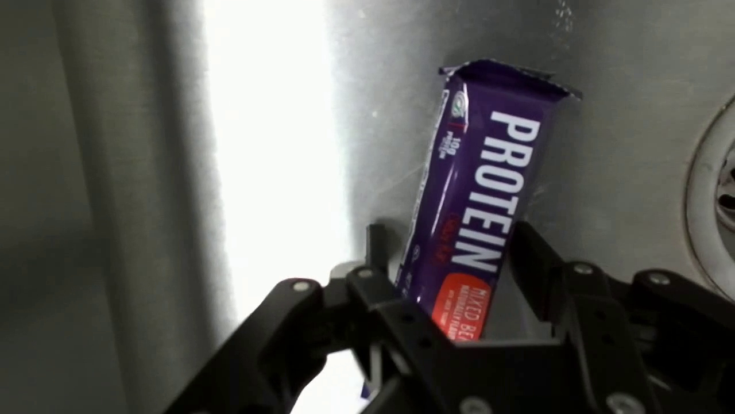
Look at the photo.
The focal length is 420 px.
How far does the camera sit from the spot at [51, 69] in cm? 13.8
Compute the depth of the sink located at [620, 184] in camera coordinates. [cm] 16.6
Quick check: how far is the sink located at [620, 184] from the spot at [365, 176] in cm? 10.1
